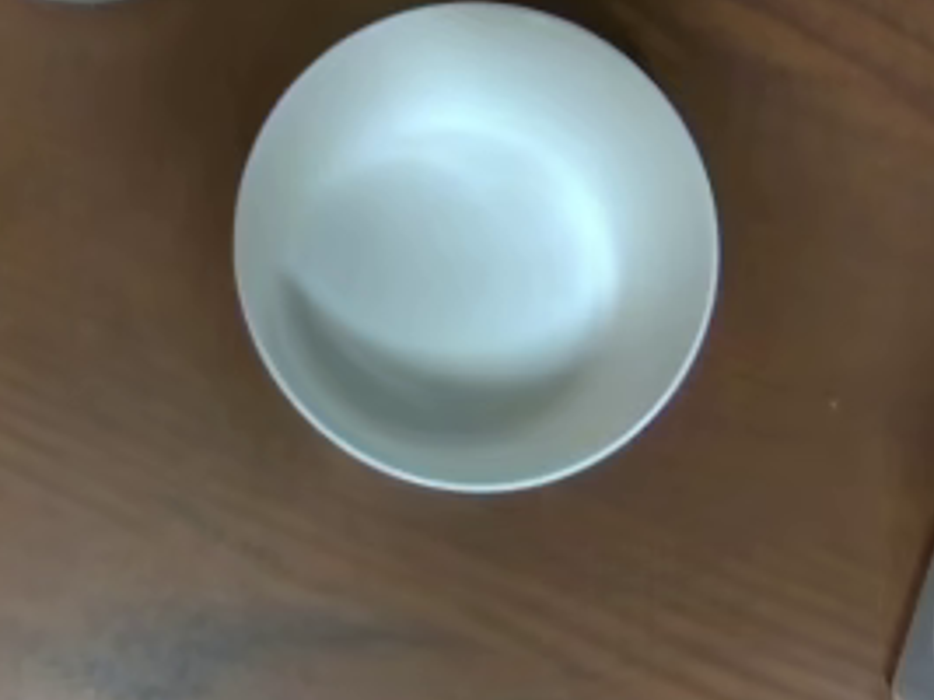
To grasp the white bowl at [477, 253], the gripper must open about 4.7 inches.
